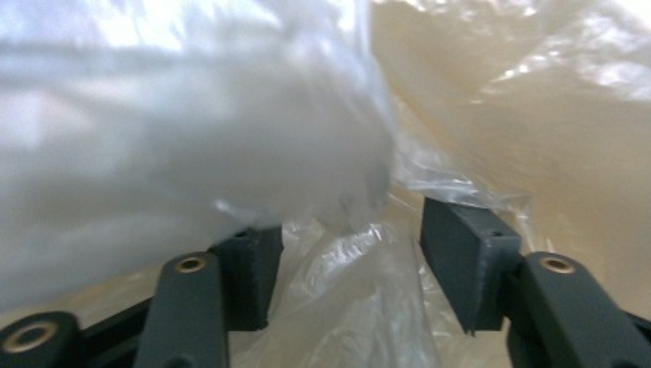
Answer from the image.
> Along the viewing direction, how far away is pixel (498, 258)?
[1] 3.3 centimetres
[2] 13.5 centimetres
[3] 6.7 centimetres
[3]
> So how far away from us is pixel (241, 262) in this picture?
[1] 7.2 centimetres
[2] 1.1 centimetres
[3] 3.9 centimetres
[4] 2.1 centimetres
[1]
